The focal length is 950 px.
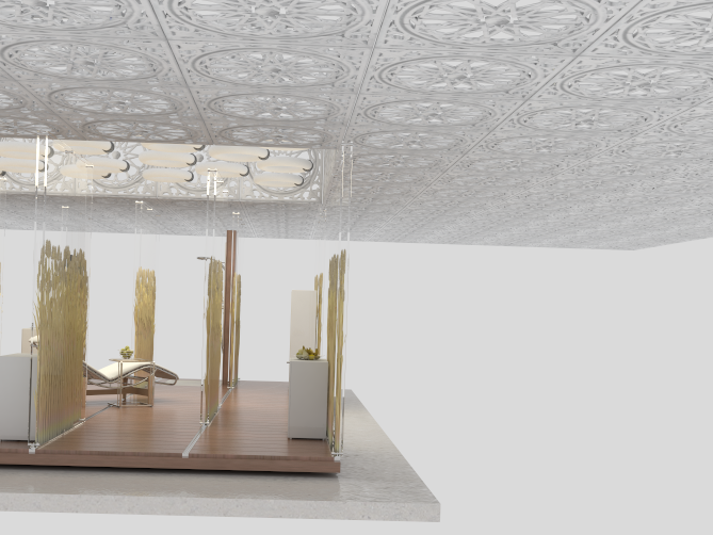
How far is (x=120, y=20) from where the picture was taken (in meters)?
5.30

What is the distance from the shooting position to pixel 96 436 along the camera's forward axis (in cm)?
842

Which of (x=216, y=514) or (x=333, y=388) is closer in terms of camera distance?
(x=216, y=514)

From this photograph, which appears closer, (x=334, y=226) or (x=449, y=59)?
(x=449, y=59)

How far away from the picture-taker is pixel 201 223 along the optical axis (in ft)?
59.1

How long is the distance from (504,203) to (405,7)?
8673mm

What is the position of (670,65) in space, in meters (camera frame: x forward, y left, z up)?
(6.01, -1.94, 1.25)

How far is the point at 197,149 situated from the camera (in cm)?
1074

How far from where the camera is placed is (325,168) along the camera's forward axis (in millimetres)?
13476

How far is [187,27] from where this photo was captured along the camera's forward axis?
17.7ft

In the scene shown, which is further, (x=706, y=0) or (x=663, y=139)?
(x=663, y=139)

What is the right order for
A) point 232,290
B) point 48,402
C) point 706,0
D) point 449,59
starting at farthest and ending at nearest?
point 232,290 > point 48,402 > point 449,59 > point 706,0

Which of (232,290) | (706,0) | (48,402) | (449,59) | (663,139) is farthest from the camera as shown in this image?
(232,290)

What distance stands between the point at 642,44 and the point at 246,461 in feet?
14.2

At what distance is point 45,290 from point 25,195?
695cm

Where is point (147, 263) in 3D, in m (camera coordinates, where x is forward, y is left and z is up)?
(13.31, 2.97, 0.05)

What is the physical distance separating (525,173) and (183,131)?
156 inches

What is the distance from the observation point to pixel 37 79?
6.72 meters

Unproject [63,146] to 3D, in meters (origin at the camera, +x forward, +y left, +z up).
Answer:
(8.24, 2.57, 1.06)

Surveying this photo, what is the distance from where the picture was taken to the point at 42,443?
7702mm

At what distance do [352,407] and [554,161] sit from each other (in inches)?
204

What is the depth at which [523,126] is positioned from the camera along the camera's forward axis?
8000 mm

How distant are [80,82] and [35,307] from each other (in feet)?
6.42
